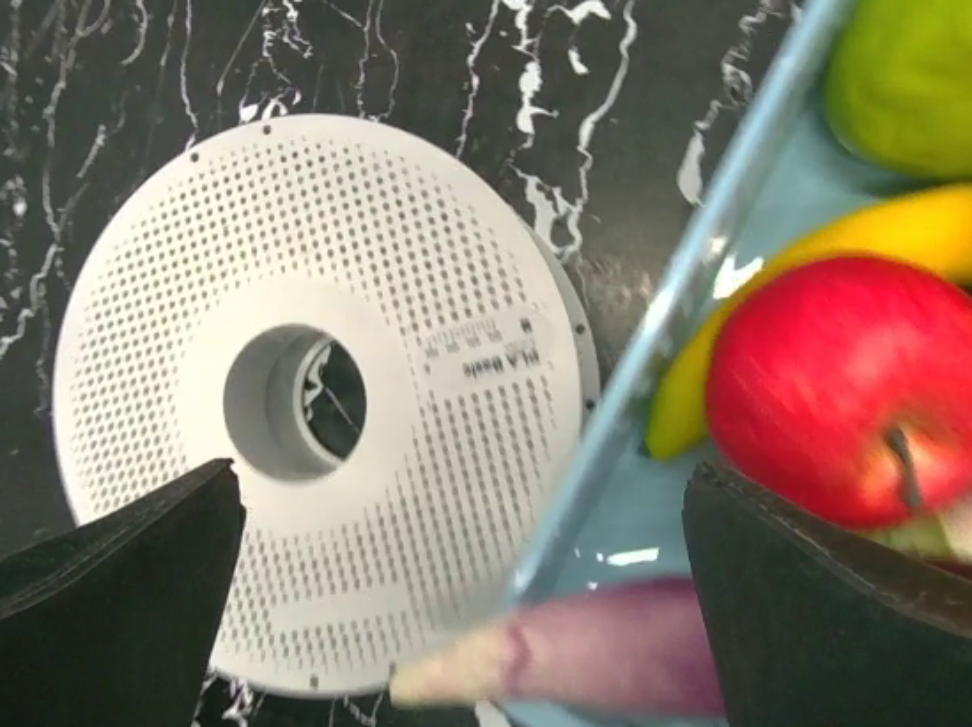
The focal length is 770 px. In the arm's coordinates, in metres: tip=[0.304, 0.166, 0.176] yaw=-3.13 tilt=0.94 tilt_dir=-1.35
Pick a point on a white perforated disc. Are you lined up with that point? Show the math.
White perforated disc: pixel (310, 234)
Where the gripper would land, going straight down: (545, 446)
Error right in the picture ~ -0.080 m
Error up in the picture ~ 0.072 m
Picture right, in the arm's axes = (cos(yaw), sin(yaw)) = (cos(-3.13), sin(-3.13)) = (-1.000, -0.012)
Picture up, in the arm's axes = (-sin(yaw), cos(yaw)) = (0.012, -1.000)
Move = error right * picture right + error up * picture up = -0.080 * (-1.000, -0.012) + 0.072 * (0.012, -1.000) = (0.081, -0.071) m
Target = tip + move = (0.304, 0.166) + (0.081, -0.071) = (0.385, 0.095) m
Distance to move = sqrt(0.081**2 + (-0.071)**2) = 0.108 m
Lined up (within 0.02 m)? 0.108 >= 0.02, so no
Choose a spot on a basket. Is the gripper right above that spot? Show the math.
Basket: pixel (790, 183)
Where the gripper would land, going straight down: (545, 446)
Error right in the picture ~ 0.081 m
Error up in the picture ~ 0.093 m
Picture right, in the arm's axes = (cos(yaw), sin(yaw)) = (cos(-3.13), sin(-3.13)) = (-1.000, -0.012)
Picture up, in the arm's axes = (-sin(yaw), cos(yaw)) = (0.012, -1.000)
Move = error right * picture right + error up * picture up = 0.081 * (-1.000, -0.012) + 0.093 * (0.012, -1.000) = (-0.080, -0.094) m
Target = tip + move = (0.304, 0.166) + (-0.080, -0.094) = (0.224, 0.072) m
Distance to move = sqrt((-0.080)**2 + (-0.094)**2) = 0.123 m
Lined up (within 0.02 m)? 0.123 >= 0.02, so no
